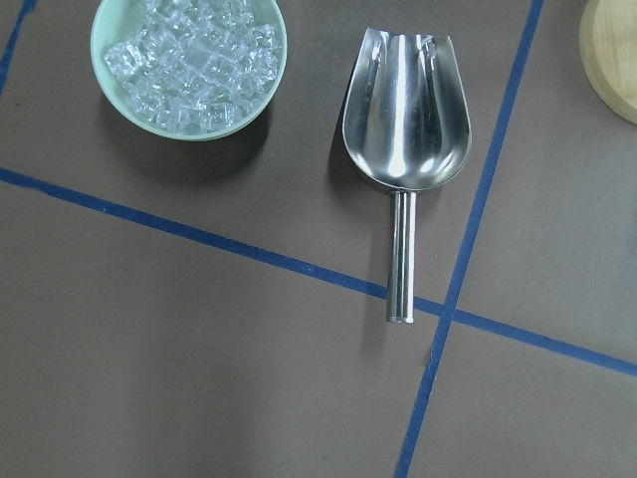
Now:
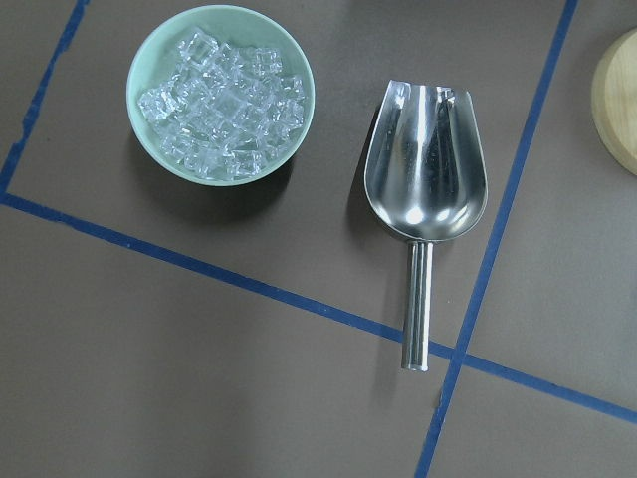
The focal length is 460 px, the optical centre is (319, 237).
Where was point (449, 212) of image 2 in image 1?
[433, 163]
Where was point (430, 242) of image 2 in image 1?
[413, 191]
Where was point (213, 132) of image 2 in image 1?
[184, 87]
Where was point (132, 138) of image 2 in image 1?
[103, 98]
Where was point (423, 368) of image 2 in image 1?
[408, 321]
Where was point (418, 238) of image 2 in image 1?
[400, 187]
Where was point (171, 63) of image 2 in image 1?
[138, 17]
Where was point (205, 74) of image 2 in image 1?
[174, 26]
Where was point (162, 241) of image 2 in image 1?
[139, 204]
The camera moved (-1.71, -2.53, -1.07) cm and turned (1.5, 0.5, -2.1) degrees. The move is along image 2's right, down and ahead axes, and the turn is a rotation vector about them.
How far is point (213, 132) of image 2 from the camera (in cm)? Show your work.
Match in image 1: (184, 87)
Lens distortion: small
With the camera's turn undone = (184, 87) rotated by (-1.5, -0.5, 2.1) degrees = (186, 95)
Disparity in y = 95 - 132 = -37 px
Pixels from centre = 95 - 237 = -142 px
Depth = (focal length * move down - pixels from centre * move ahead) / disparity = (460 * (-2.53) - (-142) * (-1.07)) / (-37) = (-1163.8 - 151.94) / (-37) = -1315.74 / (-37) = 35.6 cm
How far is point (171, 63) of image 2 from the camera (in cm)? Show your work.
Match in image 1: (138, 17)
Lens distortion: small
With the camera's turn undone = (138, 17) rotated by (-1.5, -0.5, 2.1) degrees = (144, 24)
Disparity in y = 24 - 63 = -39 px
Pixels from centre = 24 - 237 = -213 px
Depth = (focal length * move down - pixels from centre * move ahead) / disparity = (460 * (-2.53) - (-213) * (-1.07)) / (-39) = (-1163.8 - 227.91) / (-39) = -1391.71 / (-39) = 35.7 cm
